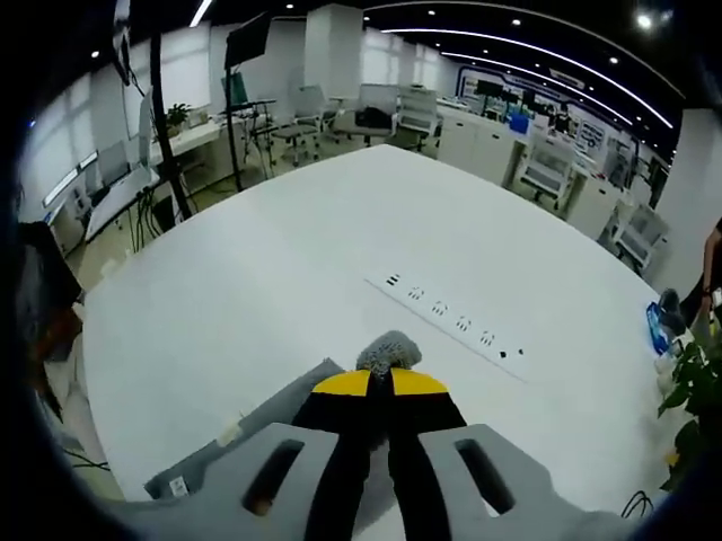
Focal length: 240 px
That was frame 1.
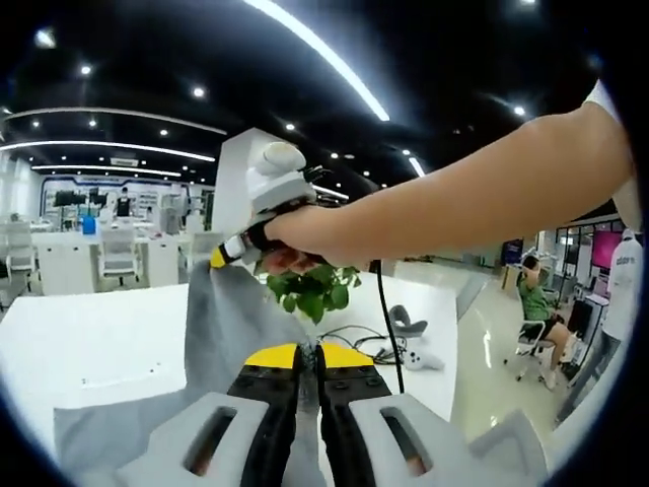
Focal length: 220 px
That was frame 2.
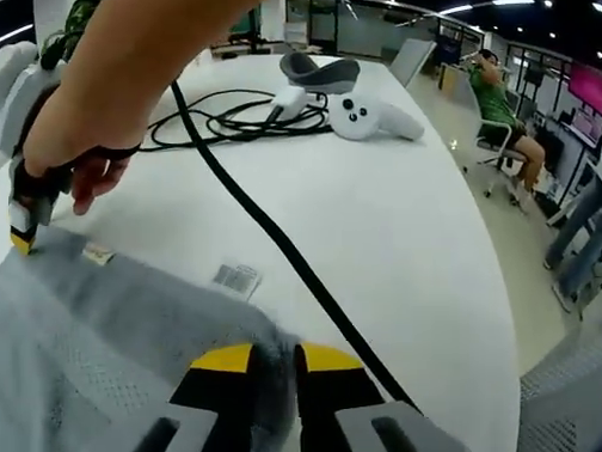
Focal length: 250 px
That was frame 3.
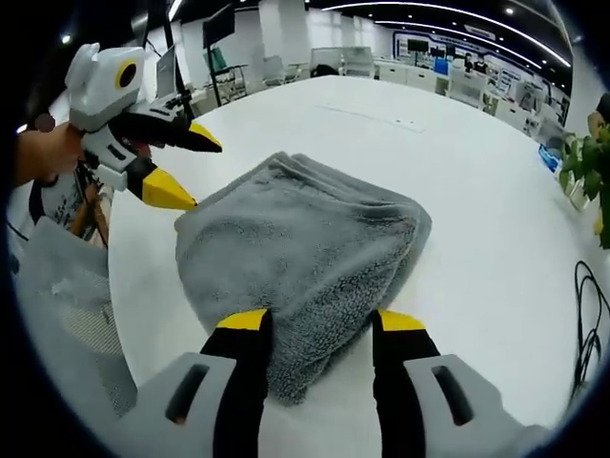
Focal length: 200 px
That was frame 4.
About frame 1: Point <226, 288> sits 0.34m from the camera.
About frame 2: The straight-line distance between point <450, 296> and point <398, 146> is 3.50m.
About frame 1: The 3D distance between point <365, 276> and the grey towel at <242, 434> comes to 0.29m.
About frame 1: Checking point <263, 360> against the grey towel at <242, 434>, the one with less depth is the grey towel at <242, 434>.
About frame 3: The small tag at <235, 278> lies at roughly 0.16m from the camera.
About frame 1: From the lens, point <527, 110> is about 3.58m away.
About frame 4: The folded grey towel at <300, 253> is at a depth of 0.14m.
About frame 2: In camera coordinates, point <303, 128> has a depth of 3.37m.
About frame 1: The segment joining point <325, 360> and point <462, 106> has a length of 5.29m.
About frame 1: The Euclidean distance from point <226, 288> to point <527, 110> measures 5.89m.
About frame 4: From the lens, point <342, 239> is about 0.14m away.
